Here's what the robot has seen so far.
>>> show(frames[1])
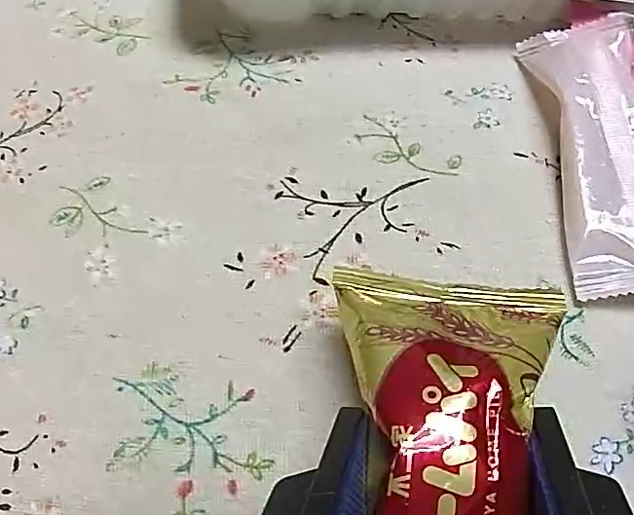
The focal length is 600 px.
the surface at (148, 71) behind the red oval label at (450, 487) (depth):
10.5 centimeters
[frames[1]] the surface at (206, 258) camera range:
16.1 centimeters
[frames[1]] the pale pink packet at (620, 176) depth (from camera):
16.8 centimeters
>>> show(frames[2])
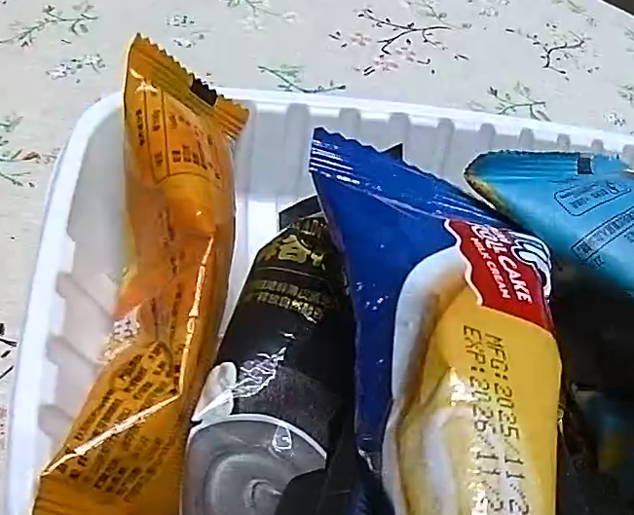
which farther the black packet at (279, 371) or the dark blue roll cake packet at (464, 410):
The black packet
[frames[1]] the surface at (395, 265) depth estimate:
16.3 centimeters
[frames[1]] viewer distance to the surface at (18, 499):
12.3 centimeters
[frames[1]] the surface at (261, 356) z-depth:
14.6 centimeters
